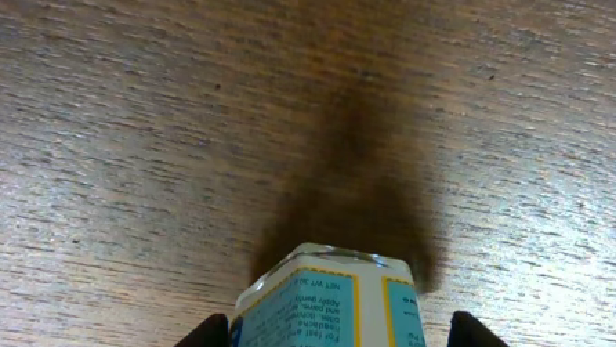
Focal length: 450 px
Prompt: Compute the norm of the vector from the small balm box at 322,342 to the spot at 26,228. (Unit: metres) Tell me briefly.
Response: About 0.066 meters apart.

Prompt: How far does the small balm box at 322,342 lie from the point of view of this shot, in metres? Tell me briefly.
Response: I'd say 0.069 meters.

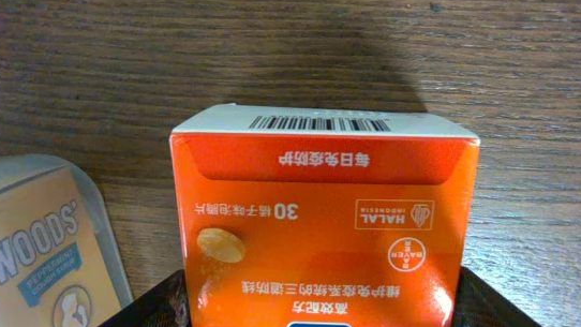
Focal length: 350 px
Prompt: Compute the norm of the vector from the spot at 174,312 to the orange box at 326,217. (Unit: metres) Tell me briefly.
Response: About 0.043 meters apart.

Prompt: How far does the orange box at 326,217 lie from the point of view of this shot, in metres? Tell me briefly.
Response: I'd say 0.078 meters.

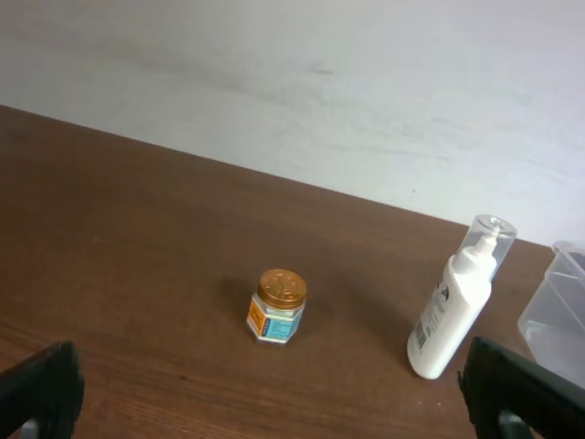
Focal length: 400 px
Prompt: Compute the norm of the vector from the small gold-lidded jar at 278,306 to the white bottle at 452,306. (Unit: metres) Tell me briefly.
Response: About 0.128 meters apart.

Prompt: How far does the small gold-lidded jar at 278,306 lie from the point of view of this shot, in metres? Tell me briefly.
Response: I'd say 0.302 meters.

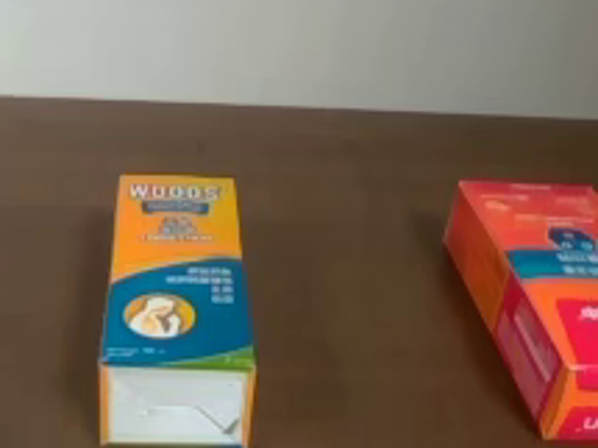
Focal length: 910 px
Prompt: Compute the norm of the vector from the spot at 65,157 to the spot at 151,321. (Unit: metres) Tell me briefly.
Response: About 0.226 meters apart.

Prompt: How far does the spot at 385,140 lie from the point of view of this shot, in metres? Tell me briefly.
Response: I'd say 0.595 meters.

